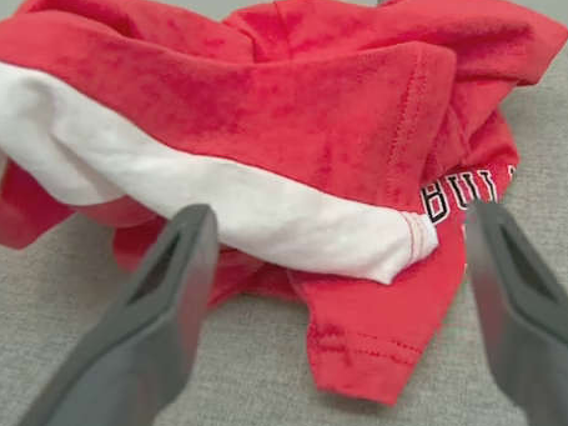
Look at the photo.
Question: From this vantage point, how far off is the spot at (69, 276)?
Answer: roughly 24.6 cm

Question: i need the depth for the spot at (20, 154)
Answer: roughly 15.9 cm

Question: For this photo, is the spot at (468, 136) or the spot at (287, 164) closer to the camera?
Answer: the spot at (287, 164)

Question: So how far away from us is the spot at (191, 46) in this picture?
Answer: roughly 20.9 cm

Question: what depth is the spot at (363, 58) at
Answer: roughly 21.0 cm

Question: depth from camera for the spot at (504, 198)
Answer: roughly 24.7 cm

